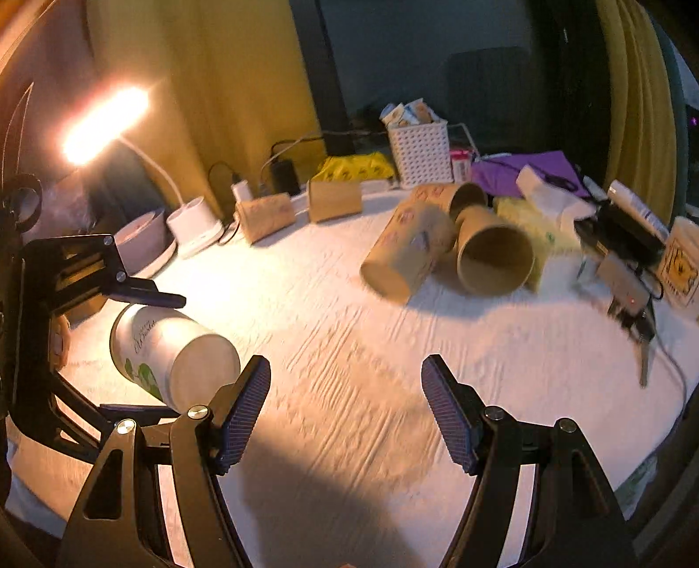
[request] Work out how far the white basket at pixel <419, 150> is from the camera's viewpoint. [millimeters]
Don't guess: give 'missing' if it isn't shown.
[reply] 415
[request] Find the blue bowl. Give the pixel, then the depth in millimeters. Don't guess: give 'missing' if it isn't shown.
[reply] missing
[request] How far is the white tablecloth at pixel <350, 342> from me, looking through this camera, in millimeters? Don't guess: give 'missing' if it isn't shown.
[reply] 232
